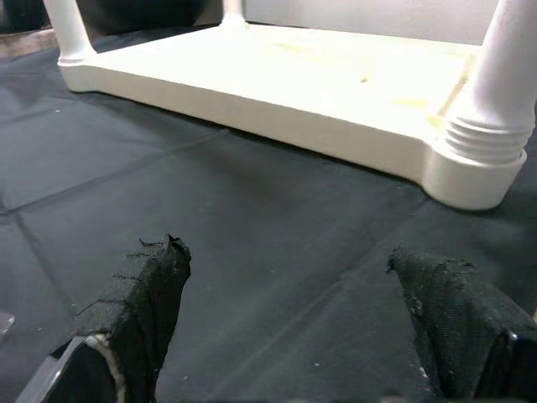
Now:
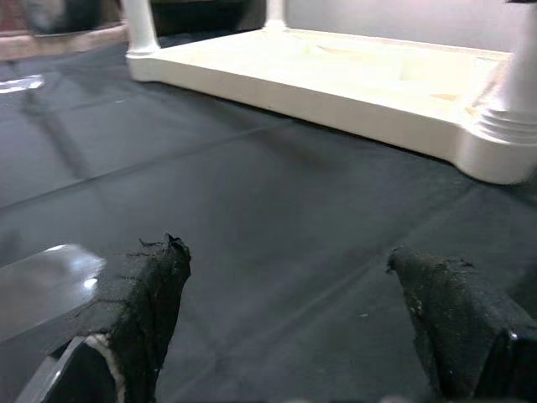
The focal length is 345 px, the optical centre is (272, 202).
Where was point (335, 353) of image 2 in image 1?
out of view
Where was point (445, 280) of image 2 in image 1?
on the gripper
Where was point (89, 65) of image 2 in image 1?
[31, 71]
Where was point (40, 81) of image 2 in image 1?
out of view
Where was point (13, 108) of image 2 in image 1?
out of view
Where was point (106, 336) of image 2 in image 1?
on the gripper
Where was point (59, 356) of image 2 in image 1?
on the gripper
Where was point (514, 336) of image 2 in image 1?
on the gripper
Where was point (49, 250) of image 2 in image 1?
out of view
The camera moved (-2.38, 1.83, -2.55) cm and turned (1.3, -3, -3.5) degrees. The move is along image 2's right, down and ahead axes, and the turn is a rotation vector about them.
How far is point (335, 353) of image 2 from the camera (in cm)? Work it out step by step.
Match in image 1: out of view, so can't triangulate
Estimated depth: about 14.5 cm
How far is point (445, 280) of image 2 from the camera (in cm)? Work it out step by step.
Match in image 1: it moves with the camera, so can't triangulate
Estimated depth: about 8.3 cm
